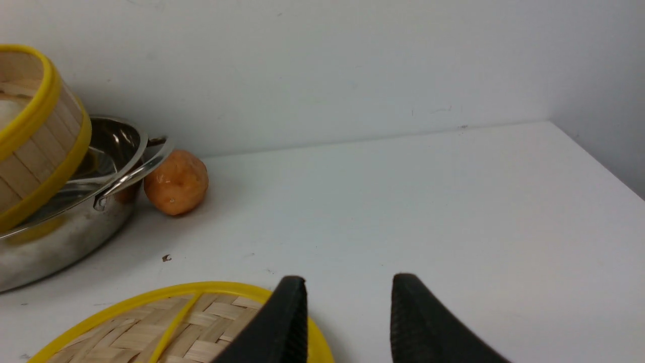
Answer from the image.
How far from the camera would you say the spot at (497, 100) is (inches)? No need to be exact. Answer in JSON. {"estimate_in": 22}
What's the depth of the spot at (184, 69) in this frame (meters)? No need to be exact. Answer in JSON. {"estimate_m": 0.53}
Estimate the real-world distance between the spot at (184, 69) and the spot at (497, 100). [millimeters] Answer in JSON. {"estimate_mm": 376}
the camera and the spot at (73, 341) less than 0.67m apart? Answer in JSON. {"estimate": true}
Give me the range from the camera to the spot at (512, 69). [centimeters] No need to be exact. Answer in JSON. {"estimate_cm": 54}
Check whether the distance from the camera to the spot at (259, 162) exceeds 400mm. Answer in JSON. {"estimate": true}
